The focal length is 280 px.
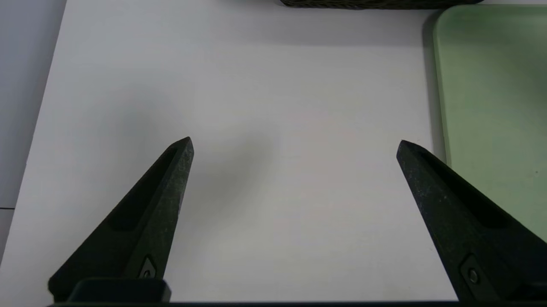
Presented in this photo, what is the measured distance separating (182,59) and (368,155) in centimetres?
22.8

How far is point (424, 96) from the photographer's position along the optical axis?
0.288 metres

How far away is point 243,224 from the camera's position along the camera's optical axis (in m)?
0.264

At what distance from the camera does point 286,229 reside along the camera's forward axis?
262mm

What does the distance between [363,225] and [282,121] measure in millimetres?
129

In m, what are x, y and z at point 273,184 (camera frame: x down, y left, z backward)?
(0.029, 0.000, -0.272)

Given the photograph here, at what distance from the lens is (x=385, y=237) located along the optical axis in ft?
0.842

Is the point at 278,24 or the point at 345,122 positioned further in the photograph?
the point at 278,24

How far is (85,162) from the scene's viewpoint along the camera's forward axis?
0.934ft

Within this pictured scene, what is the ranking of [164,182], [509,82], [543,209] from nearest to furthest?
[164,182], [543,209], [509,82]

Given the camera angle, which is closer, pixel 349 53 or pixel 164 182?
pixel 164 182

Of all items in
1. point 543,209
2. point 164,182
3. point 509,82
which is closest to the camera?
point 164,182

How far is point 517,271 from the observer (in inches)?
2.51

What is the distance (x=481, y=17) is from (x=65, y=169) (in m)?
0.480

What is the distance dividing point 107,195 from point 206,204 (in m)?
0.102

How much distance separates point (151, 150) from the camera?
28.5 centimetres

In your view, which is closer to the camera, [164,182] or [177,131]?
[164,182]

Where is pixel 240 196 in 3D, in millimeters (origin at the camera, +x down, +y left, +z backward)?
(41, 32, -271)

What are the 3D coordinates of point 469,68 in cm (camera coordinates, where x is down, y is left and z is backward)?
(-9.3, -21.1, -29.2)

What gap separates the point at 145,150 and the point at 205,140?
0.210 ft

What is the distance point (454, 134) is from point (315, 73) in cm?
15.5

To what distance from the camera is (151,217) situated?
0.256 feet

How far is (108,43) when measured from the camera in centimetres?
31.8
